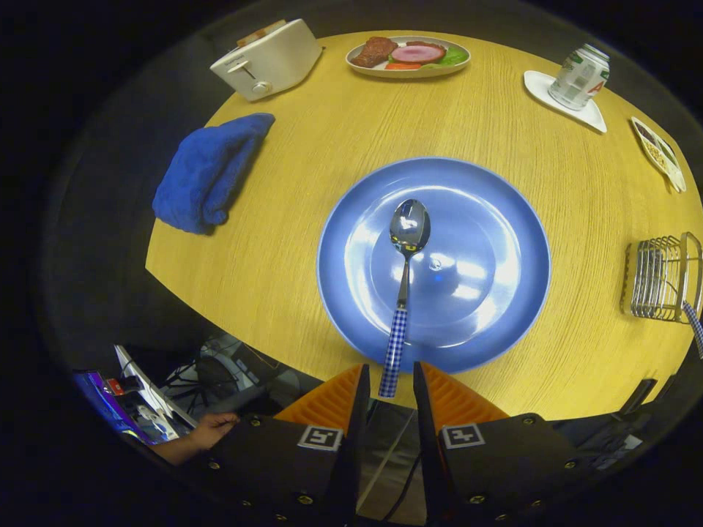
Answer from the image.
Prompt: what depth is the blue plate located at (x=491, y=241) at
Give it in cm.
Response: 19.5 centimeters

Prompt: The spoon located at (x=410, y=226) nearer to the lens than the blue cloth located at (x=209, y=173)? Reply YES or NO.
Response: YES

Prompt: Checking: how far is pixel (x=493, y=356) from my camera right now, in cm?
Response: 16.2 centimeters

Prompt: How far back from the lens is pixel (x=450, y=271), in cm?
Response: 20.7 centimeters

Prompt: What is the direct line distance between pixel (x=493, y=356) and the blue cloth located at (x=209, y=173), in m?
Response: 0.377 meters

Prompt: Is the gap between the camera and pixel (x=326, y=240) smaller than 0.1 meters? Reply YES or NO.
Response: NO

